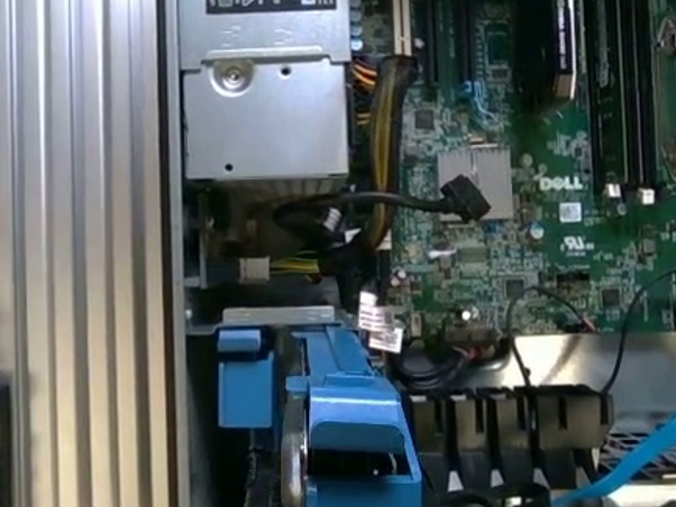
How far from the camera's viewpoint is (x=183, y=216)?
0.234 m

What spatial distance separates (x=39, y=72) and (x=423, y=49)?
0.255 metres

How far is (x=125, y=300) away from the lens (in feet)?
1.304

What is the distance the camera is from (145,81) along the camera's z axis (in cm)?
39.9

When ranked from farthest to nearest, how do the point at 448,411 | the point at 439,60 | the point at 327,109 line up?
the point at 439,60 > the point at 448,411 > the point at 327,109

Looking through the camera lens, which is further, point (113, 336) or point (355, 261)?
point (113, 336)

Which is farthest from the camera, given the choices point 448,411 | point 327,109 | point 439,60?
point 439,60

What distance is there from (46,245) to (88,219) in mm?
34

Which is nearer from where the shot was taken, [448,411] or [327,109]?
[327,109]

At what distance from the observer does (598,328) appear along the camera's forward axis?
394 mm

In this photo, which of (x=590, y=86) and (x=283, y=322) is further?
(x=590, y=86)

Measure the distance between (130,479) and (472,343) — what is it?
0.781ft

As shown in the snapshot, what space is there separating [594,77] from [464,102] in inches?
3.13

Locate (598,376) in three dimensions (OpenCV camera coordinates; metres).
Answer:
(0.166, 0.079, 0.407)

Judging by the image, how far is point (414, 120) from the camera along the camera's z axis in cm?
38.6

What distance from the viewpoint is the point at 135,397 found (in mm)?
397

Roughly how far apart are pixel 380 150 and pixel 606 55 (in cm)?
17.2

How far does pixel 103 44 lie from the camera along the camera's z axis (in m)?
0.398

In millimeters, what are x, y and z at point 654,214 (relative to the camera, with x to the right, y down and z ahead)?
(196, -24, 396)

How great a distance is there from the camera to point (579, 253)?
0.393m

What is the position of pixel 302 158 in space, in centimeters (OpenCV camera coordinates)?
(-1.4, -3.7, 23.6)

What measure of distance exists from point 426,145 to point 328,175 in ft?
0.543

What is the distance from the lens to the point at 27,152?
0.395m
